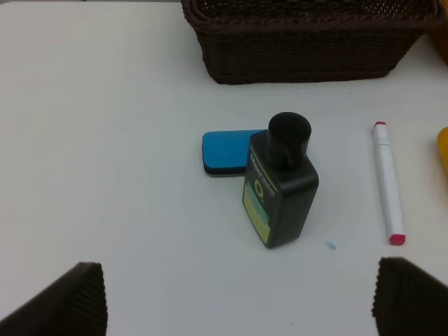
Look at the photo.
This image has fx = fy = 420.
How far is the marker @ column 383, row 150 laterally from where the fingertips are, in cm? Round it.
Looks like 17 cm right.
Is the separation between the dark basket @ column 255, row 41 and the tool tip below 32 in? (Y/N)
Y.
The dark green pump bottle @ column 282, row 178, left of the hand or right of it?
Easy: right.
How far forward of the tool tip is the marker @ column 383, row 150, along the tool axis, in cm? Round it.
It's 33 cm.
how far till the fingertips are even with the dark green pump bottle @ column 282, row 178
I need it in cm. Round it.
The dark green pump bottle @ column 282, row 178 is 19 cm ahead.
